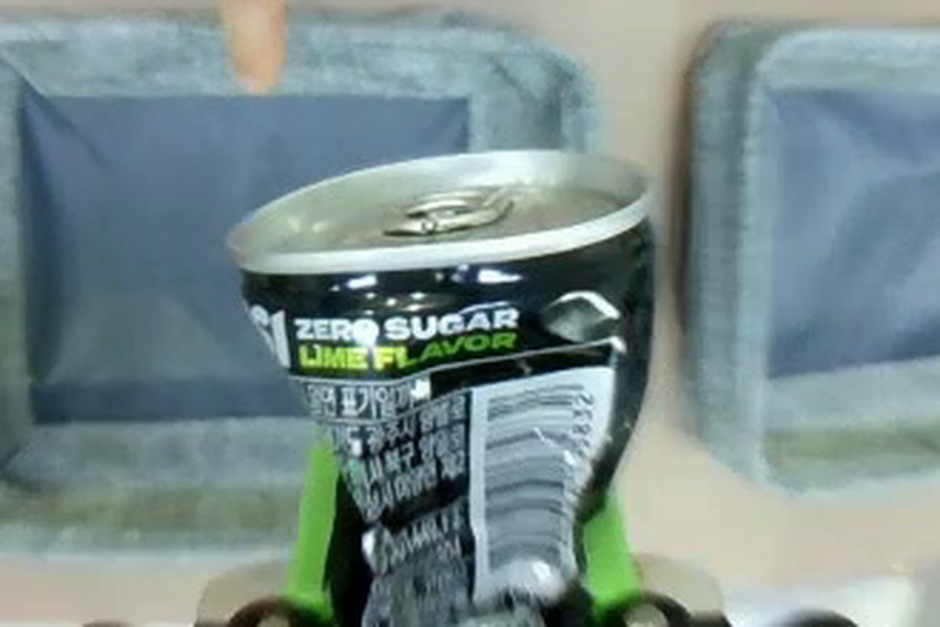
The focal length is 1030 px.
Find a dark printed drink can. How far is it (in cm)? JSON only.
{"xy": [451, 306], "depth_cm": 10.1}
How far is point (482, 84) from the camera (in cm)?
46.9
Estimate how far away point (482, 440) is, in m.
0.105
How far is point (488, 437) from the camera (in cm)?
10.5
